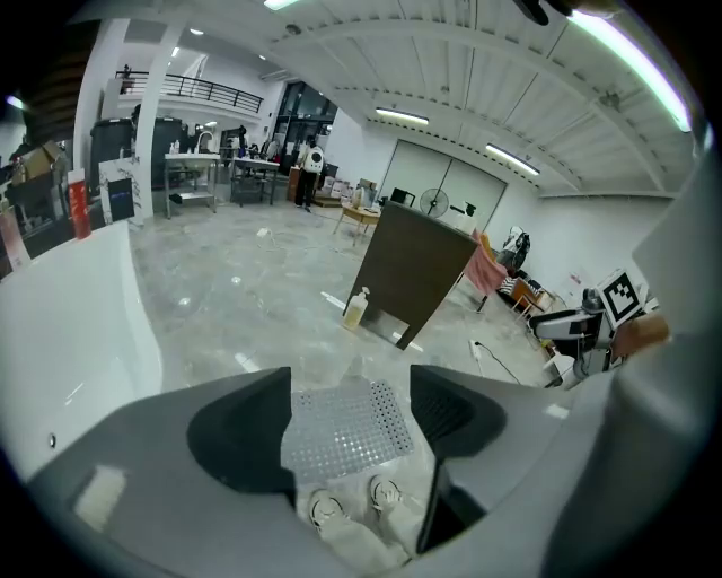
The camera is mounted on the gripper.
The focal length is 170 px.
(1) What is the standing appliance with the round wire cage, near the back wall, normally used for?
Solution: It is a fan, normally used to circulate air and cool a room.
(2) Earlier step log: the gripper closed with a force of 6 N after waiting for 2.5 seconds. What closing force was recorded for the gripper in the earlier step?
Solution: 6 N
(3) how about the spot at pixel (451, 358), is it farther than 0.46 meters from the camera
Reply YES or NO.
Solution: YES.
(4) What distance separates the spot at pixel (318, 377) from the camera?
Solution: Roughly 0.734 meters.
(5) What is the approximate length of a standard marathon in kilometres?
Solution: A standard marathon is approximately 42.2 kilometres long.
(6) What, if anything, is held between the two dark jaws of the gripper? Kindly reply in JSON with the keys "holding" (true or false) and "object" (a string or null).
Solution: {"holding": true, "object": "translucent mat with a pattern of small holes or bumps"}
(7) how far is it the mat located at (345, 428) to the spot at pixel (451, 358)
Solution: Roughly 0.911 meters.
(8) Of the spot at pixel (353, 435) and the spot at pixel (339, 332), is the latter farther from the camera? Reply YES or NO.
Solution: YES.
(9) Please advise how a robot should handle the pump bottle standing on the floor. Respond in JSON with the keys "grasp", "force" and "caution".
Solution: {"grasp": "around the middle of the body", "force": "gentle but firm", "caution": "keep it upright and avoid pressing the pump"}
